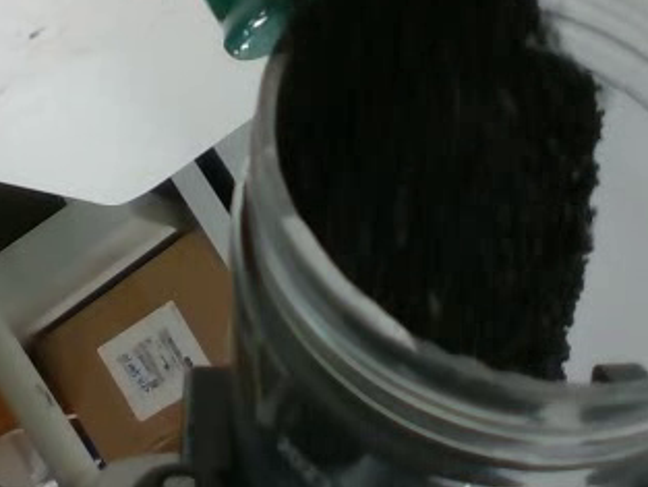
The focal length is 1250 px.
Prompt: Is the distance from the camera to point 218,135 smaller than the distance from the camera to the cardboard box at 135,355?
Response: Yes.

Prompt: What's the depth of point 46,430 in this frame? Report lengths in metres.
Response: It's roughly 1.130 metres from the lens.

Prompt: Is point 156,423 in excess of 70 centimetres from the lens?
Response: Yes.

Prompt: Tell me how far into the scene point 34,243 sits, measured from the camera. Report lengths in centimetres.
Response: Depth: 118.8 centimetres.

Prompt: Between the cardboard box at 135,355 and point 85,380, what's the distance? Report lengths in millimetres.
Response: About 63 millimetres.

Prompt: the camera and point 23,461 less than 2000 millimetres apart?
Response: Yes.

